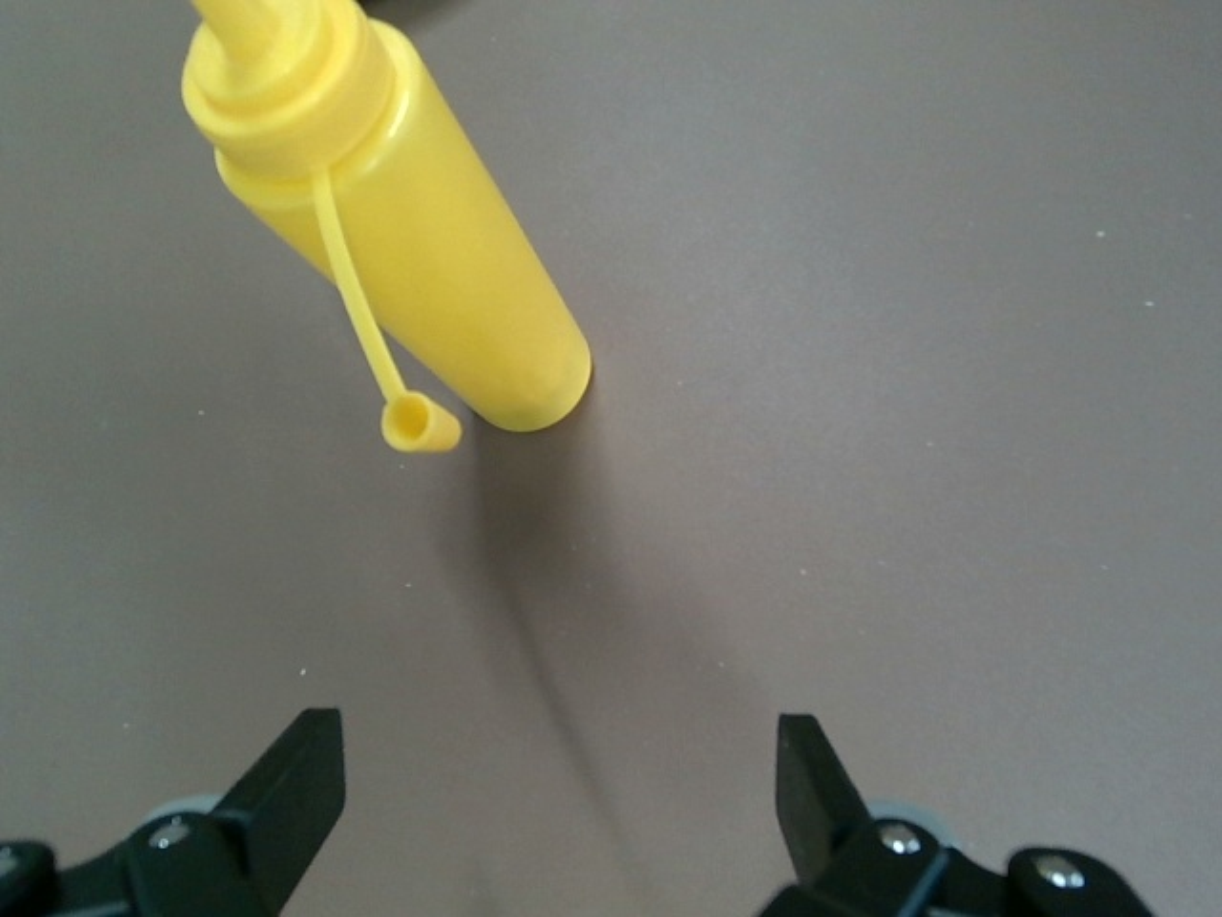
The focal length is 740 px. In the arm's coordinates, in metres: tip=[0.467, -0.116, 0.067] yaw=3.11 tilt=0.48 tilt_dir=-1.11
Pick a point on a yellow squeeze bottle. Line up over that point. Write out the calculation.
Yellow squeeze bottle: at (325, 115)
Where the gripper would land: (635, 717)
Offset right in the image ≈ -0.020 m
Offset up in the image ≈ 0.104 m
Image right, in the arm's axes = (cos(yaw), sin(yaw)) = (cos(3.11), sin(3.11)) = (-1.000, 0.032)
Image up, in the arm's axes = (-sin(yaw), cos(yaw)) = (-0.032, -1.000)
Move = offset right × image right + offset up × image up = -0.020 × (-1.000, 0.032) + 0.104 × (-0.032, -1.000) = (0.017, -0.105) m
New position = tip + move = (0.467, -0.116) + (0.017, -0.105) = (0.484, -0.221) m
Distance to move = √(0.017² + (-0.105)²) = 0.106 m
Lined up already (within 0.02 m)? 0.106 ≥ 0.02, so no
